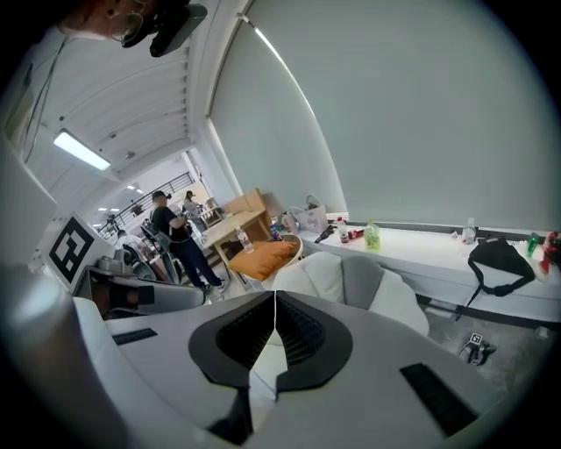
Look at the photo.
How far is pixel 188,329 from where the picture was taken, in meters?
0.046 m
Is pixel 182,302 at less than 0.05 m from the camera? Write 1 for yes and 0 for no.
0
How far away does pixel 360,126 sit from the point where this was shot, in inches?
22.7 in
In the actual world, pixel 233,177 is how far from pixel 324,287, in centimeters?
213.1 cm
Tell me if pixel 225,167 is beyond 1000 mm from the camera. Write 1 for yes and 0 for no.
1
